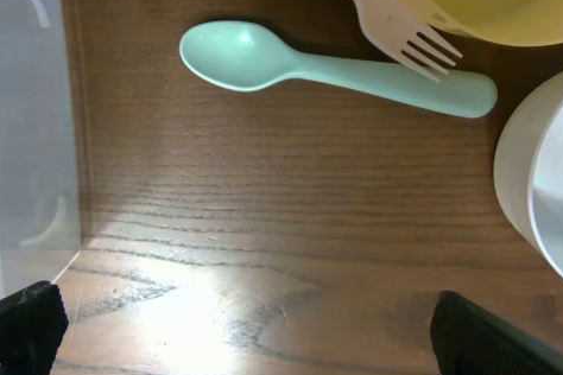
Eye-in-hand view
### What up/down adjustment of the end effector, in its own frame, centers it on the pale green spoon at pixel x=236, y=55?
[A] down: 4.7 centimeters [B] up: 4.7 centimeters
B

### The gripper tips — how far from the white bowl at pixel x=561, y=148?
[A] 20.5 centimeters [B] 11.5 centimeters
A

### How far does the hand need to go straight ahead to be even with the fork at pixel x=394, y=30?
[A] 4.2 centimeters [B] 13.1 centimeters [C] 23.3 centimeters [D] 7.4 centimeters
B

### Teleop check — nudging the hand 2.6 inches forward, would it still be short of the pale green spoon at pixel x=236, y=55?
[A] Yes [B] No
A

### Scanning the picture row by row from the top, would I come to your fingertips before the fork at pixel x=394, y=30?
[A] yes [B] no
B

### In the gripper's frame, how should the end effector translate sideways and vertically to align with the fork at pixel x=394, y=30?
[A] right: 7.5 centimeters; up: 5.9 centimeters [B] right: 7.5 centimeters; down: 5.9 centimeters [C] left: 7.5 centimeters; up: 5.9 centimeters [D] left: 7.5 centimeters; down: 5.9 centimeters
A

